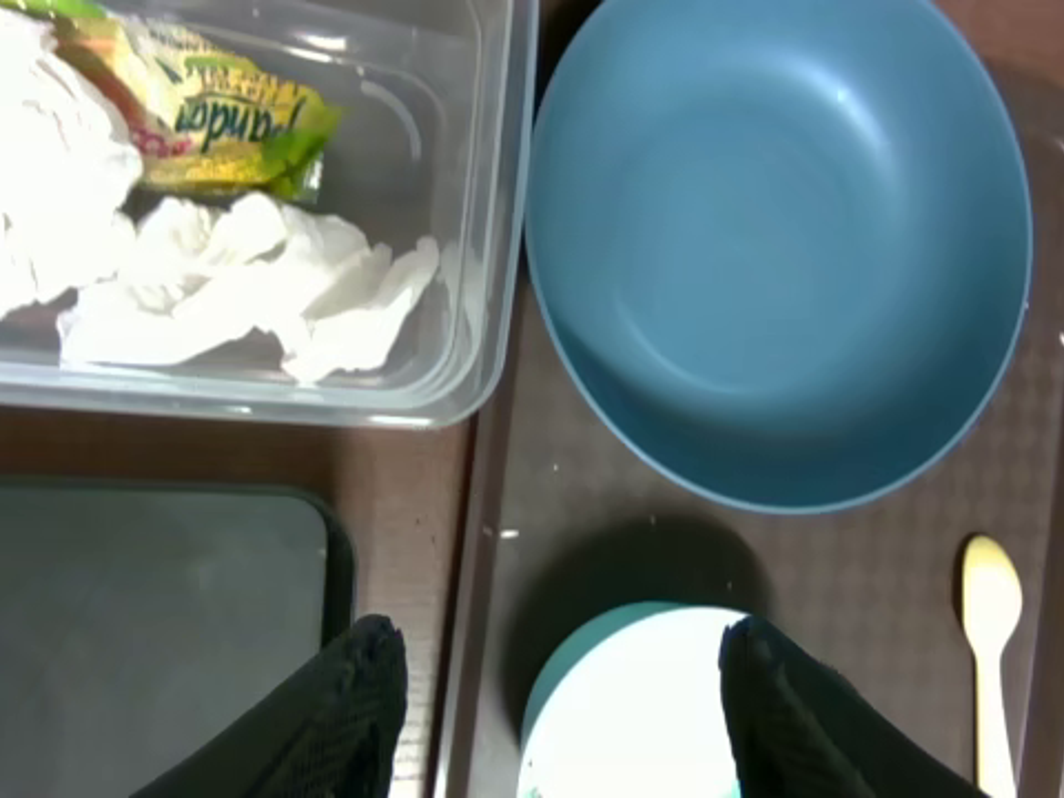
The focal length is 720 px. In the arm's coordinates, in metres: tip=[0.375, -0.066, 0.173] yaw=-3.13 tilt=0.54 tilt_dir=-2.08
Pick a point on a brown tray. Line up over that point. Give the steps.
Brown tray: pixel (590, 539)
Spot straight below the gripper: (417, 491)
Gap right in the image ~ 0.068 m
Gap up in the image ~ -0.020 m
Image right, in the arm's axes = (cos(yaw), sin(yaw)) = (cos(-3.13), sin(-3.13)) = (-1.000, -0.012)
Image up, in the arm's axes = (-sin(yaw), cos(yaw)) = (0.012, -1.000)
Move = gap right * image right + gap up * image up = 0.068 * (-1.000, -0.012) + (-0.020) * (0.012, -1.000) = (-0.068, 0.019) m
Goal = tip + move = (0.375, -0.066) + (-0.068, 0.019) = (0.307, -0.047) m
Length of the move = sqrt((-0.068)**2 + 0.019**2) = 0.071 m
Lined up to begin with (within 0.02 m)? 0.071 >= 0.02, so no
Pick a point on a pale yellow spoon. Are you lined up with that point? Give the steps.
Pale yellow spoon: pixel (989, 575)
Spot straight below the gripper: (417, 491)
Gap right in the image ~ 0.261 m
Gap up in the image ~ -0.044 m
Image right, in the arm's axes = (cos(yaw), sin(yaw)) = (cos(-3.13), sin(-3.13)) = (-1.000, -0.012)
Image up, in the arm's axes = (-sin(yaw), cos(yaw)) = (0.012, -1.000)
Move = gap right * image right + gap up * image up = 0.261 * (-1.000, -0.012) + (-0.044) * (0.012, -1.000) = (-0.262, 0.041) m
Goal = tip + move = (0.375, -0.066) + (-0.262, 0.041) = (0.113, -0.025) m
Length of the move = sqrt((-0.262)**2 + 0.041**2) = 0.265 m
Lined up (within 0.02 m)? 0.265 >= 0.02, so no
